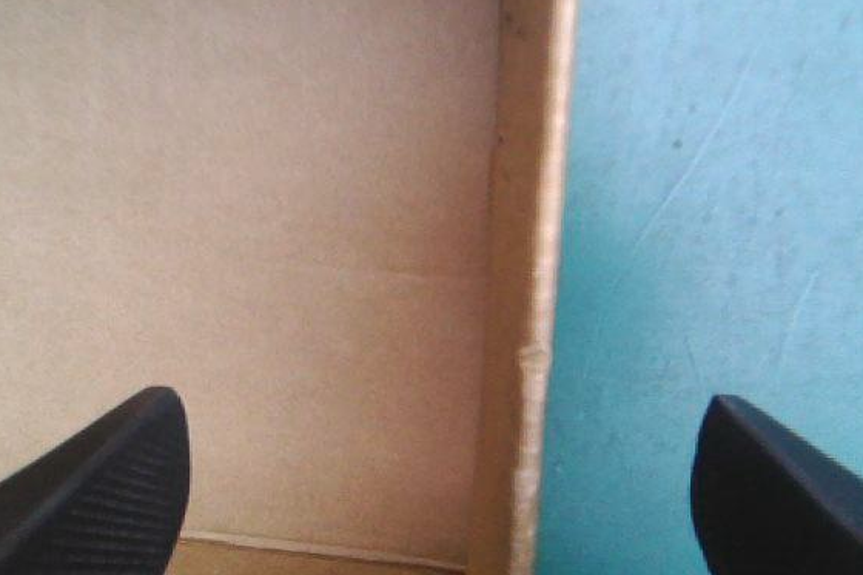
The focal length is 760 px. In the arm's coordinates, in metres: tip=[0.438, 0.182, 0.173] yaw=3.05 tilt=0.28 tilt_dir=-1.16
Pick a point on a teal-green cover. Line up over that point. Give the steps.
Teal-green cover: pixel (746, 233)
Spot straight below the gripper: (482, 328)
Offset right in the image: about 0.067 m
Offset up in the image: about 0.028 m
Image right, in the arm's axes = (cos(yaw), sin(yaw)) = (cos(3.05), sin(3.05)) = (-0.996, 0.091)
Image up, in the arm's axes = (-sin(yaw), cos(yaw)) = (-0.091, -0.996)
Move = offset right * image right + offset up * image up = 0.067 * (-0.996, 0.091) + 0.028 * (-0.091, -0.996) = (-0.069, -0.022) m
Target = tip + move = (0.438, 0.182) + (-0.069, -0.022) = (0.369, 0.160) m
Distance to move = sqrt((-0.069)^2 + (-0.022)^2) = 0.072 m
Lined up before the move (within 0.02 m)? 0.072 >= 0.02, so no
